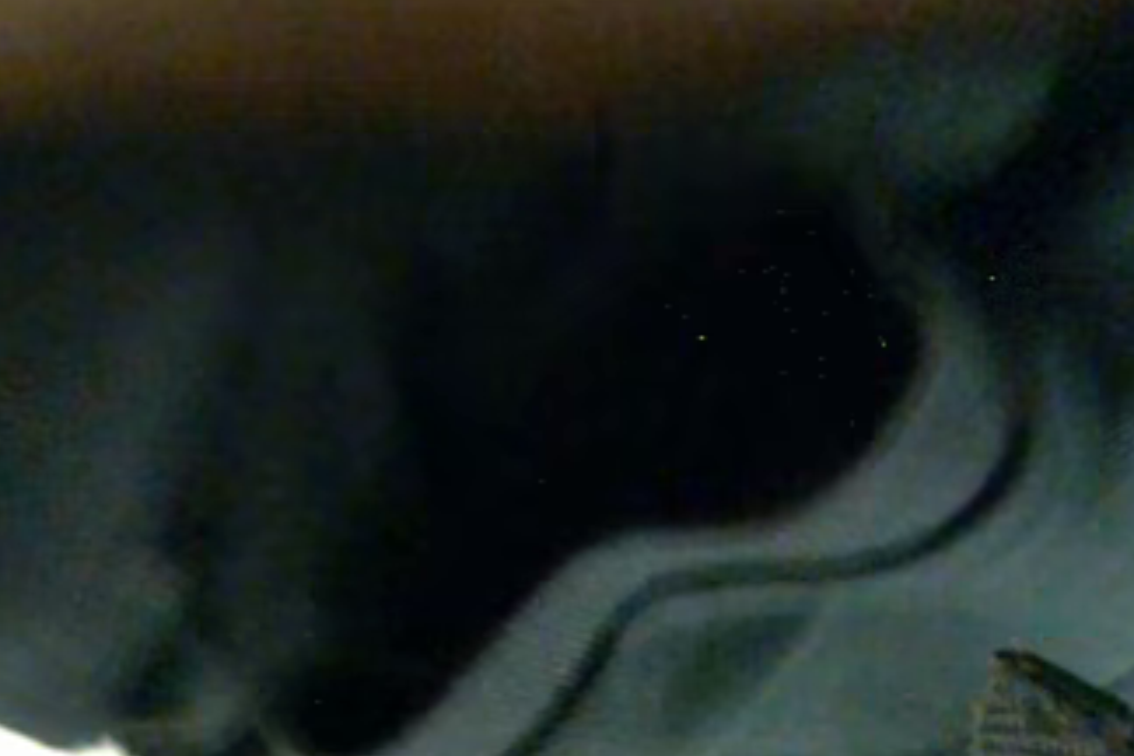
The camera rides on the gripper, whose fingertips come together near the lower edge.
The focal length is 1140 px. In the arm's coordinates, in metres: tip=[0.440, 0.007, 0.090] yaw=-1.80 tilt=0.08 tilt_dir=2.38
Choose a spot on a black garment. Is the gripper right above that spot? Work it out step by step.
Black garment: pixel (491, 484)
Going straight down, the gripper lands at: (449, 231)
Gap right in the image ≈ 0.009 m
Gap up in the image ≈ -0.042 m
Image right, in the arm's axes = (cos(yaw), sin(yaw)) = (cos(-1.80), sin(-1.80)) = (-0.227, -0.974)
Image up, in the arm's axes = (-sin(yaw), cos(yaw)) = (0.974, -0.227)
Move = gap right * image right + gap up * image up = 0.009 * (-0.227, -0.974) + (-0.042) * (0.974, -0.227) = (-0.043, 0.001) m
New position = tip + move = (0.440, 0.007) + (-0.043, 0.001) = (0.397, 0.008) m
Distance to move = sqrt((-0.043)^2 + 0.001^2) = 0.043 m
Lined up (within 0.02 m)? 0.043 >= 0.02, so no
